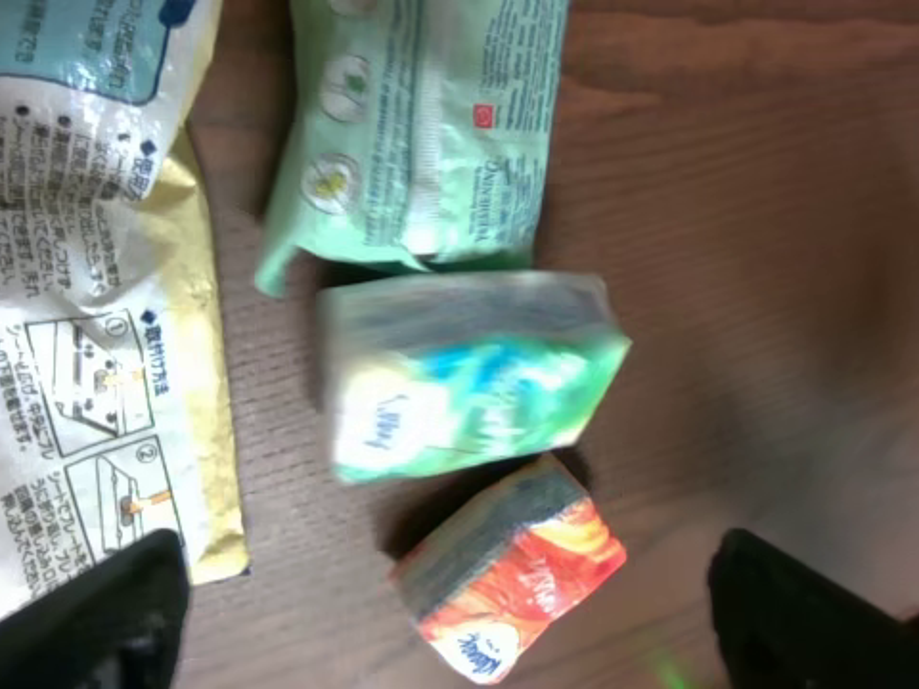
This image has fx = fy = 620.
In a depth map coloured red for near and blue for far, would the green packet at pixel x=410, y=175 be redder than the orange foil packet at pixel x=517, y=557?

Yes

Suppose you list the objects from nearest to farthest relative to the camera. Is the orange foil packet at pixel x=517, y=557 listed earlier than the green packet at pixel x=410, y=175?

No

Suppose the image is a map with north at the top. Is the green packet at pixel x=410, y=175 north of the orange foil packet at pixel x=517, y=557?

Yes

